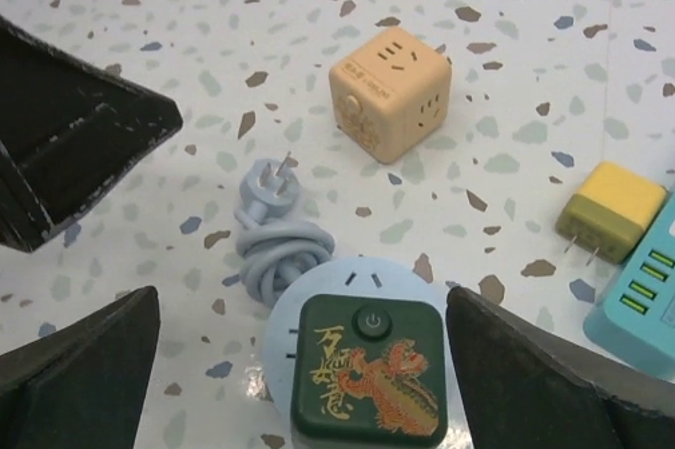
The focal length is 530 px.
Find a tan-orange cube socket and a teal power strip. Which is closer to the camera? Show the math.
Tan-orange cube socket: at (392, 83), depth ≈ 31.4 cm
Teal power strip: at (656, 320), depth ≈ 25.2 cm
Compare the depths: 25.2 < 31.4
Closer: teal power strip
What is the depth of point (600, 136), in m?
0.340
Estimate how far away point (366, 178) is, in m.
0.354
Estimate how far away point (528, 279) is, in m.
0.303
